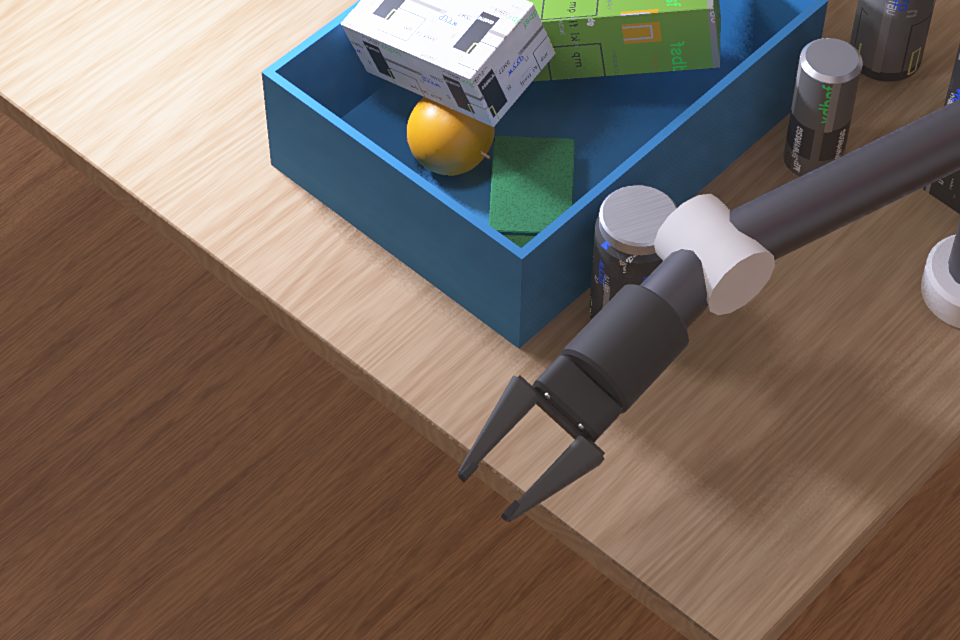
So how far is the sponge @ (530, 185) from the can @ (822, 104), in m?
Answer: 0.26
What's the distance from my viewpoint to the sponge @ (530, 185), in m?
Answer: 1.95
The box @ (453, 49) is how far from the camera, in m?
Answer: 1.87
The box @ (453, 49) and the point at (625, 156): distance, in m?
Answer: 0.22
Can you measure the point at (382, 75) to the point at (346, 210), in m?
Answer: 0.12
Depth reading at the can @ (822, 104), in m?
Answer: 1.92
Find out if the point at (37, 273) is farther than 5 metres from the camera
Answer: No
